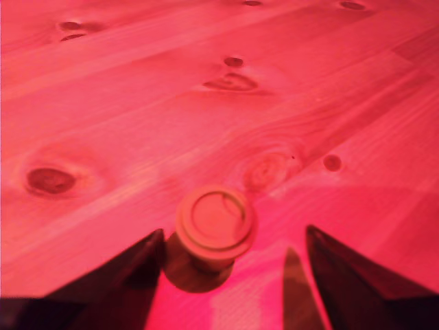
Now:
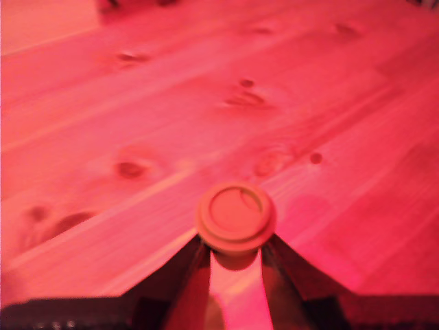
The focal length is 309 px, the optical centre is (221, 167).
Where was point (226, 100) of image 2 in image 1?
[206, 83]
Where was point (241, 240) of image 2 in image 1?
moved
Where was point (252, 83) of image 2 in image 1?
[240, 62]
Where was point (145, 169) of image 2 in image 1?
[76, 179]
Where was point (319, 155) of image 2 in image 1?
[337, 159]
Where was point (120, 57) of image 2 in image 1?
[64, 25]
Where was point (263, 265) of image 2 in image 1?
on the gripper
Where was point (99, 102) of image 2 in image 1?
[22, 81]
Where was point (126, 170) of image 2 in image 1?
[47, 182]
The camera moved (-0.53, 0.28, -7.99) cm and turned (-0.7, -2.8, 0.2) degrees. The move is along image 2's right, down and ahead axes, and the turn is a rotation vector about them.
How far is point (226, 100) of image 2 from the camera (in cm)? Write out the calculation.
Same point in image 1: (206, 83)
Lens distortion: small
Corrected for the turn = (206, 83) rotated by (0.7, 2.8, -0.2) degrees = (221, 79)
Parallax in y = 79 - 100 = -21 px
Pixels from centre = 79 - 167 = -88 px
Depth = (focal length · move down - pixels from centre · move ahead) / parallax = (309 · 0.28 - (-88) · (-7.99)) / (-21) = (86.52 - 703.12) / (-21) = -616.6 / (-21) = 29.4 cm
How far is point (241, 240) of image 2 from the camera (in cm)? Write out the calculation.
Same point in image 1: it moved, so can't triangulate
Depth by eye ≈ 10.4 cm
